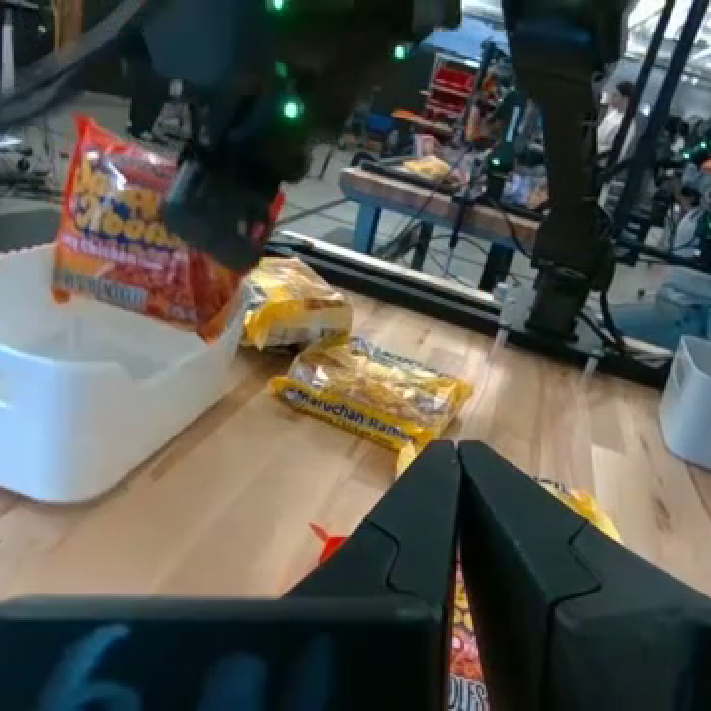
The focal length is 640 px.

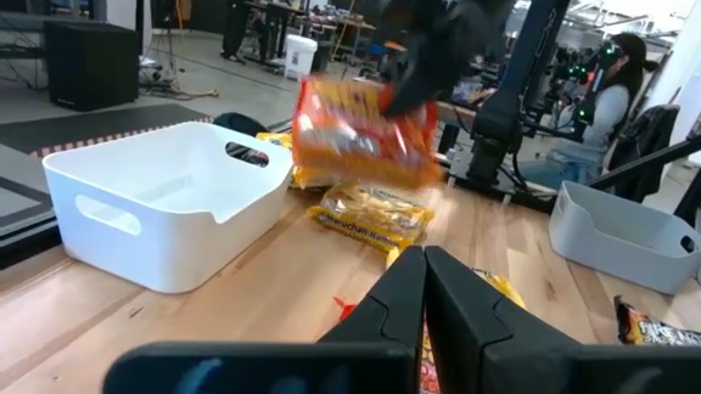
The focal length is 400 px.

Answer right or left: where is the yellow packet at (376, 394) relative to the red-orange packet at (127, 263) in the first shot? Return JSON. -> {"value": "right"}
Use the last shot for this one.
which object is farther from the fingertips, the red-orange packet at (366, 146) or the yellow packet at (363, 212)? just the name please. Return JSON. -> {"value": "yellow packet"}
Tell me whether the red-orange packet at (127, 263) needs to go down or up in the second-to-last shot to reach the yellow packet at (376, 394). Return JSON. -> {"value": "down"}
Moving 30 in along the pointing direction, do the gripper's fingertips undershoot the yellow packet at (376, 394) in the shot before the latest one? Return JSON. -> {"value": false}
